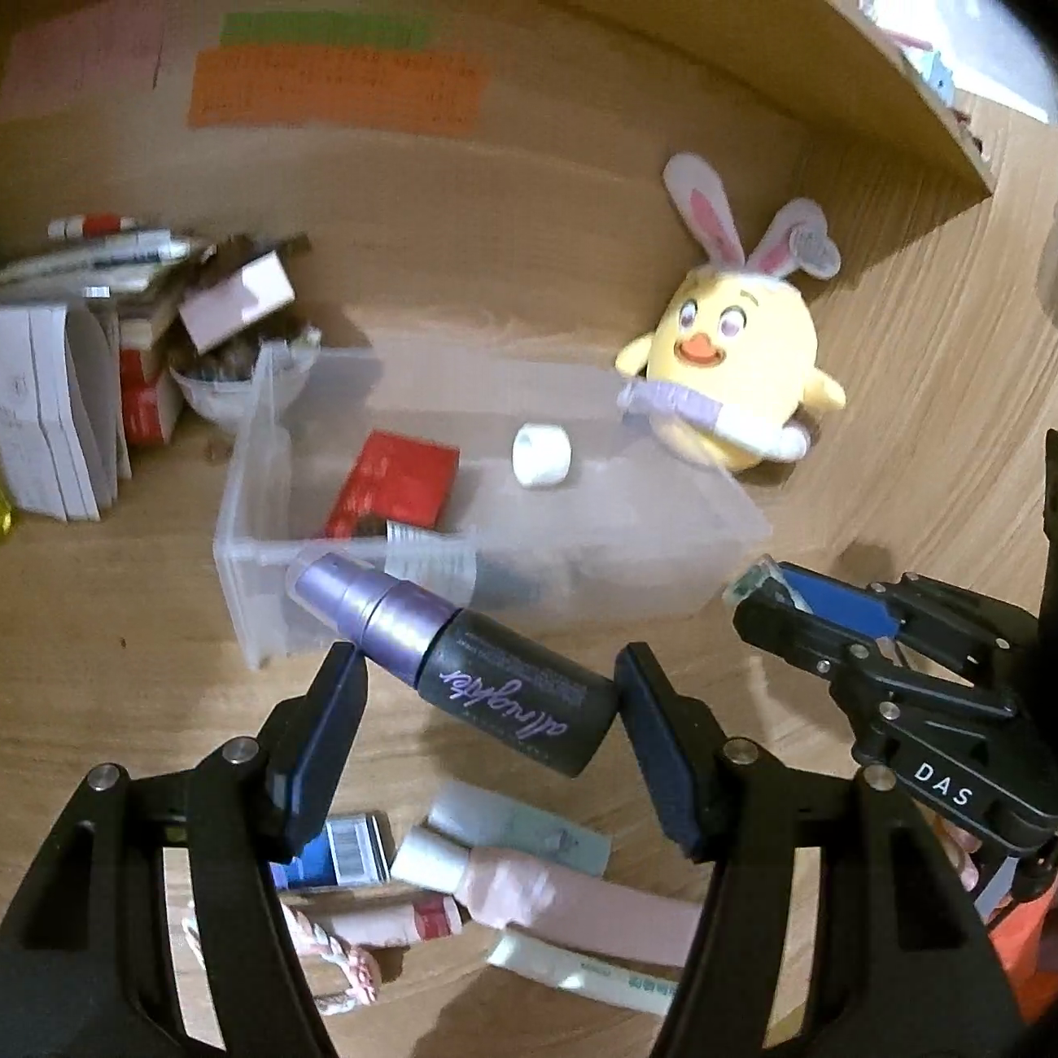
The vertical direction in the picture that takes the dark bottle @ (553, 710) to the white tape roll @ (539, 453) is up.
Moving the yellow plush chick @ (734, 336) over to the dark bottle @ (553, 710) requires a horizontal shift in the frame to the left.
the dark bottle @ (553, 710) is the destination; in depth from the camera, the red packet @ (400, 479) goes closer
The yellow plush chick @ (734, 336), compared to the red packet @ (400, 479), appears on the right side in the image.
